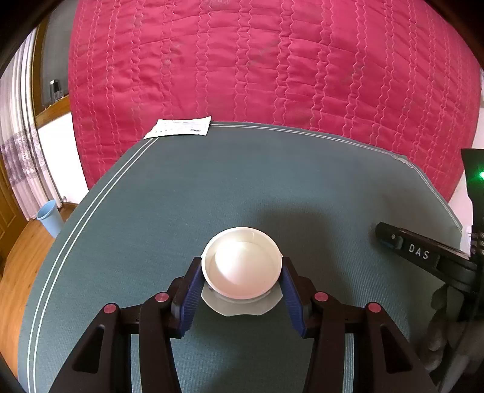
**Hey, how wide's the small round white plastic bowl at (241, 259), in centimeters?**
around 4.9 cm

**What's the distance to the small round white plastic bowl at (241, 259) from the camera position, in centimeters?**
around 11.4 cm

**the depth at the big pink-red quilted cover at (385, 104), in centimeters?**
around 34.5 cm

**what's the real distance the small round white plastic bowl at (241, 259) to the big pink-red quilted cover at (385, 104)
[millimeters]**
around 578 mm

